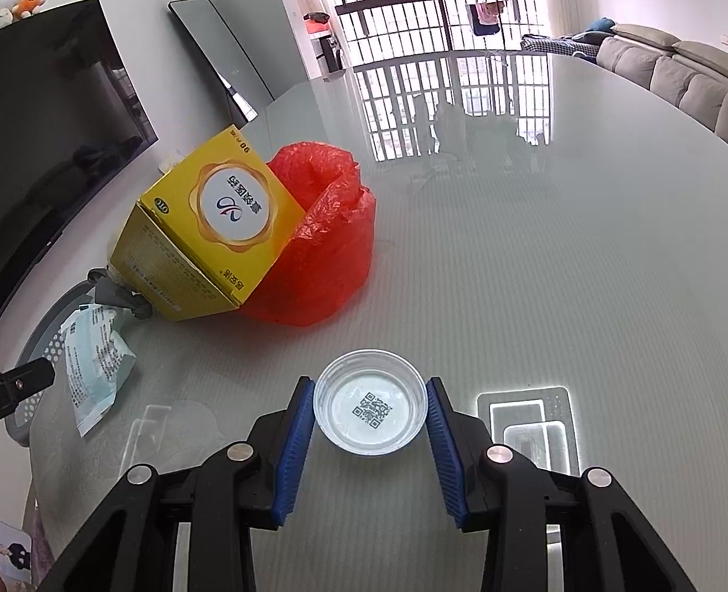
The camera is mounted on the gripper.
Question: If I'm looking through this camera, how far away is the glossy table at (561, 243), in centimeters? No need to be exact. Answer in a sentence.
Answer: From where the picture was taken, the glossy table at (561, 243) is about 18 centimeters away.

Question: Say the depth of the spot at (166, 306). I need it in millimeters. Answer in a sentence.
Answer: Along the camera's viewing axis, the spot at (166, 306) is 186 millimeters out.

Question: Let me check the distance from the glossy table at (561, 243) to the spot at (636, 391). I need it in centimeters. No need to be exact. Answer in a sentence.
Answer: The real-world distance between the glossy table at (561, 243) and the spot at (636, 391) is approximately 10 centimeters.

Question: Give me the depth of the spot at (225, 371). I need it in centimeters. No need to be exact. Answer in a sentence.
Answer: Seen from the camera, the spot at (225, 371) lies at a depth of 18 centimeters.

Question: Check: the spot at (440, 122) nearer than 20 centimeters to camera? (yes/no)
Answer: No

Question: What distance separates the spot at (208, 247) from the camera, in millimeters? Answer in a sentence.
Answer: The distance between the lens and the spot at (208, 247) is 129 millimeters.

